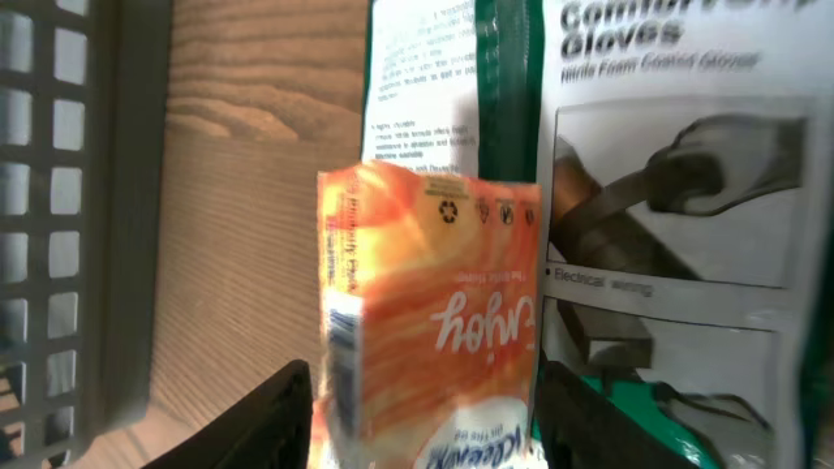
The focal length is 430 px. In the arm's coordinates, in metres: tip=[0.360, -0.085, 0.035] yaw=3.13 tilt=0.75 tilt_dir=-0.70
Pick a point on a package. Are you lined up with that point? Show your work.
Package: at (430, 236)
Spot straight below the gripper: (415, 384)
Error right in the picture ~ 0.010 m
Error up in the picture ~ 0.033 m
Picture right, in the arm's axes = (cos(yaw), sin(yaw)) = (cos(3.13), sin(3.13)) = (-1.000, 0.012)
Picture up, in the arm's axes = (-sin(yaw), cos(yaw)) = (-0.012, -1.000)
Move = error right * picture right + error up * picture up = 0.010 * (-1.000, 0.012) + 0.033 * (-0.012, -1.000) = (-0.010, -0.033) m
New position = tip + move = (0.360, -0.085) + (-0.010, -0.033) = (0.350, -0.118) m
Length of the move = sqrt((-0.010)**2 + (-0.033)**2) = 0.034 m
Lined up (within 0.02 m)? 0.034 >= 0.02, so no
